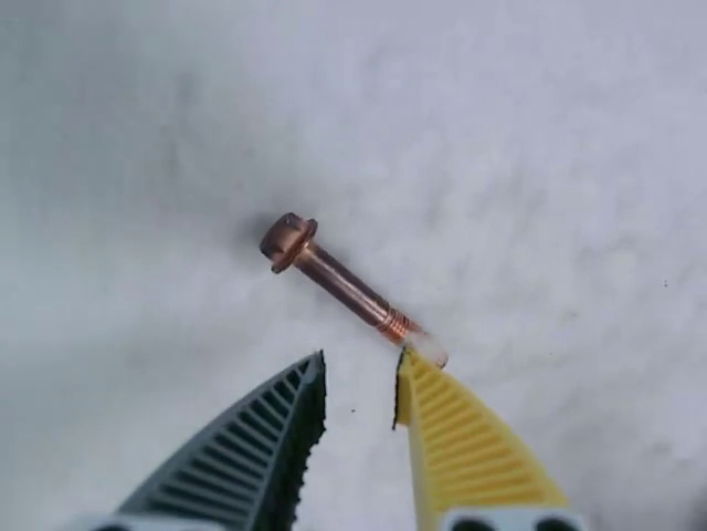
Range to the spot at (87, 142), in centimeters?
14.9 centimeters.
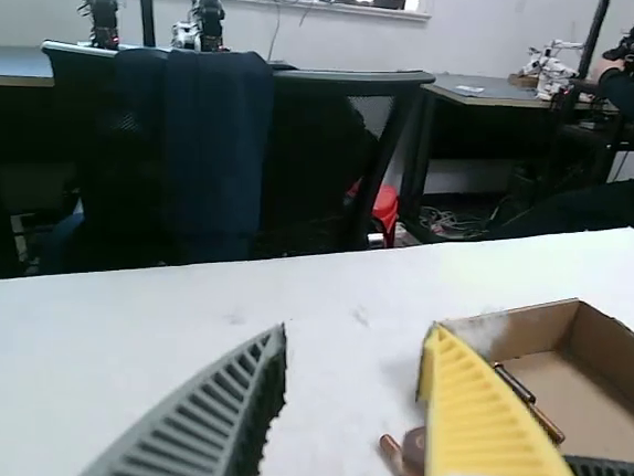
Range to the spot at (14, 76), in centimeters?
132.1 centimeters.
